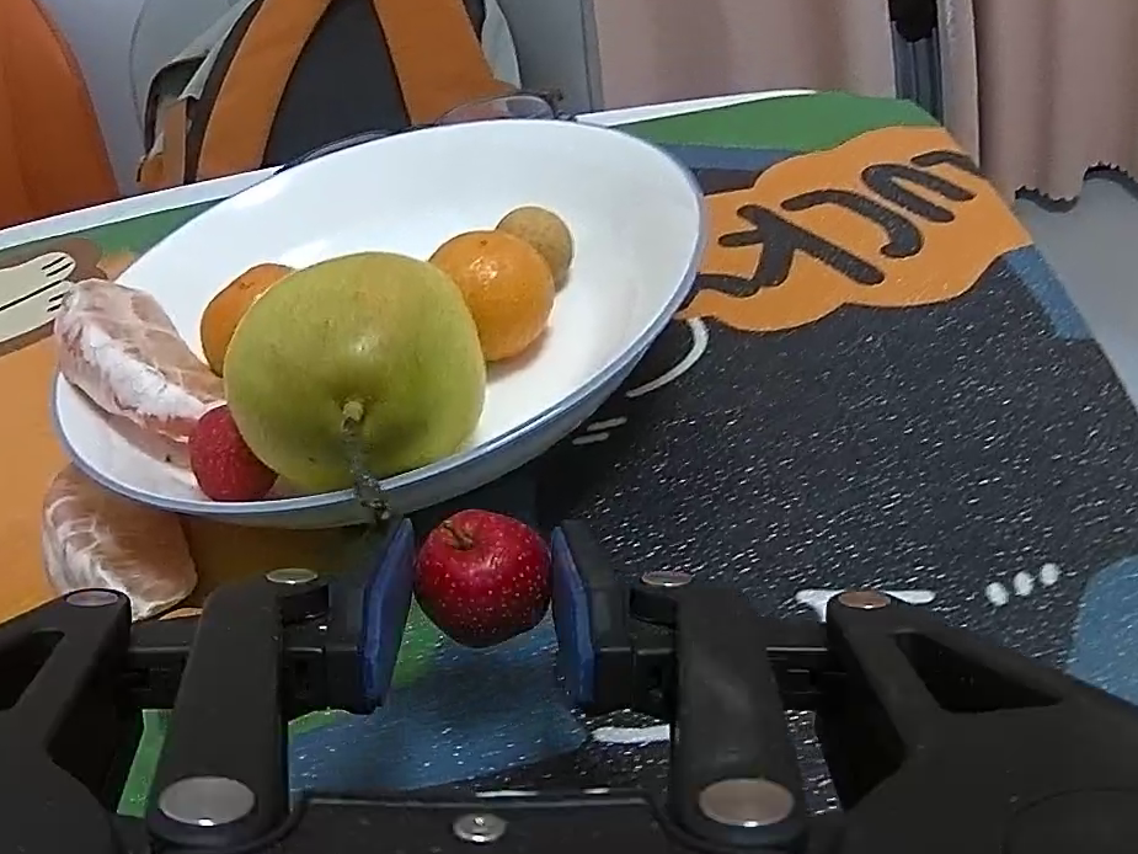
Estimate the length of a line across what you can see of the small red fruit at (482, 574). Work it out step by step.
Actual size ≈ 2.0 cm
Edge pixels: (482, 510), (482, 646)
Size in the image = 646 − 510 = 136 px
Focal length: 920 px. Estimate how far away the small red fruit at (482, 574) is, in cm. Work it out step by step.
Depth = focal length × actual size ÷ size in the image = 920 × 2.0 ÷ 136 = 13.5 cm
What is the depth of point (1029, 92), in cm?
139.3
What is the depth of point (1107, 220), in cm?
143.1
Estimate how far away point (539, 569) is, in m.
0.128
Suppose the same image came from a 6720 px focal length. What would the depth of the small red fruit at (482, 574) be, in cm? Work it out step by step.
Depth = focal length × actual size ÷ size in the image = 6720 × 2.0 ÷ 136 = 98.8 cm
